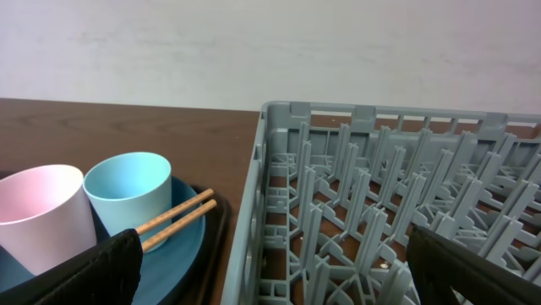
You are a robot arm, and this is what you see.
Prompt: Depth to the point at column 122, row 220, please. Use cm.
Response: Maybe 23.5 cm.

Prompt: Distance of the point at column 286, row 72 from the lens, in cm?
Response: Approximately 55.7 cm.

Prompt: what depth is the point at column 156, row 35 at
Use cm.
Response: I'd say 54.1 cm.

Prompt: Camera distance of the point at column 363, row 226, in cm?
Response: About 31.2 cm from the camera.

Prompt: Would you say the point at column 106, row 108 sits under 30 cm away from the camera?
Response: No

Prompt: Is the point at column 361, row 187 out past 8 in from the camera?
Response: Yes

